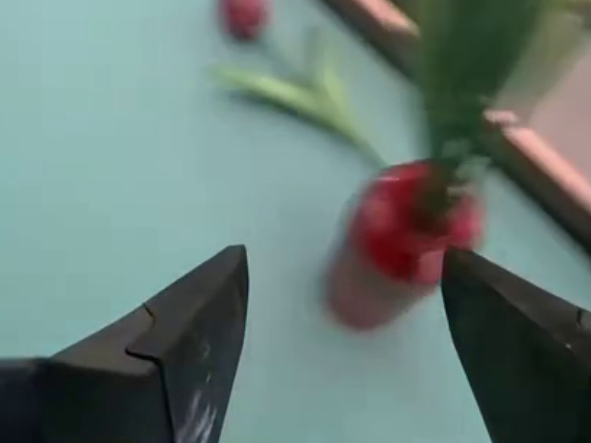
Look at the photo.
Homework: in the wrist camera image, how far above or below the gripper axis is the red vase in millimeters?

36 mm down

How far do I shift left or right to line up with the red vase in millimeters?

21 mm to the right

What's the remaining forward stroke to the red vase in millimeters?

60 mm

